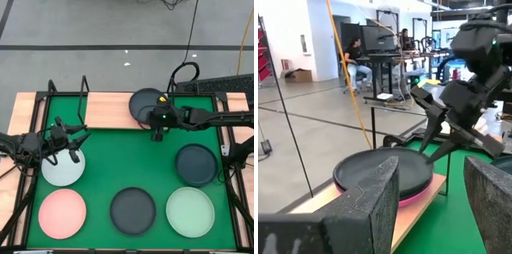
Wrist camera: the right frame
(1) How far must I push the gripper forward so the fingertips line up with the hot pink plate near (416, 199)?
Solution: I'd say 25.2 centimeters.
